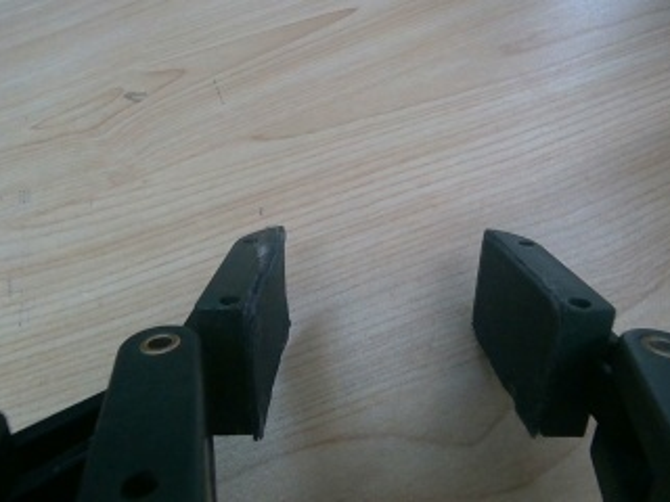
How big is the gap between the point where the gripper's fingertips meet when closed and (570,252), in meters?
0.049

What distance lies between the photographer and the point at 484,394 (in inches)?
3.94

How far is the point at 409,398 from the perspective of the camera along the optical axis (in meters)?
0.102

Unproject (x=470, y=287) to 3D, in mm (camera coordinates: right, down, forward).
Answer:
(34, 9, 114)

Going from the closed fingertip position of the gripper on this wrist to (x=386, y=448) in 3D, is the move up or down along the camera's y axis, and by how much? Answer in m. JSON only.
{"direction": "down", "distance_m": 0.035}

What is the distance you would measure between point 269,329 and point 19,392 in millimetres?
81

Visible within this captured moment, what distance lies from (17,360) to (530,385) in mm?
128

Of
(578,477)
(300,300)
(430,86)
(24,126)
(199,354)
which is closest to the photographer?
(199,354)

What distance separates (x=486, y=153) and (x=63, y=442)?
122 mm

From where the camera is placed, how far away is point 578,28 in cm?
15.6

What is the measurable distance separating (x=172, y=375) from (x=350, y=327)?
0.189ft

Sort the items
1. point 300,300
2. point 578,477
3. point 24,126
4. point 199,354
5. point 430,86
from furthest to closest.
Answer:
point 24,126 > point 430,86 > point 300,300 > point 578,477 > point 199,354

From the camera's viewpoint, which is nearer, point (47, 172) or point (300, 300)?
point (300, 300)

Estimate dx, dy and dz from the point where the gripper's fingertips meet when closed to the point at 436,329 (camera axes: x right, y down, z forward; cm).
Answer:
(1.3, 1.1, -0.4)

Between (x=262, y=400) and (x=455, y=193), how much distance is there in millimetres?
80

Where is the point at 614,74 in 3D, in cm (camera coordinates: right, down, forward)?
(8.9, -5.6, 14.3)

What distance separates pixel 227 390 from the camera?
7.4 centimetres

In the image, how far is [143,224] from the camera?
0.462 ft

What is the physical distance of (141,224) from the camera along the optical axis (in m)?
0.141

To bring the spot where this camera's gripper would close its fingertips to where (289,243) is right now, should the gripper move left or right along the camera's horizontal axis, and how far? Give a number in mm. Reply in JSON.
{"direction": "left", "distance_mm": 24}

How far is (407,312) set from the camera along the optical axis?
0.370 ft

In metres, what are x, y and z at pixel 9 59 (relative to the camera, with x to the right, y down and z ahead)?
(-0.145, -0.085, 0.203)

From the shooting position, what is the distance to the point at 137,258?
0.135 m

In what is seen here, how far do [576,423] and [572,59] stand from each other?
126 millimetres

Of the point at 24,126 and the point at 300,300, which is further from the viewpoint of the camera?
the point at 24,126

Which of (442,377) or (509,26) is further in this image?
(509,26)

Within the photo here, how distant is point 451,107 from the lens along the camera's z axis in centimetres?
14.6
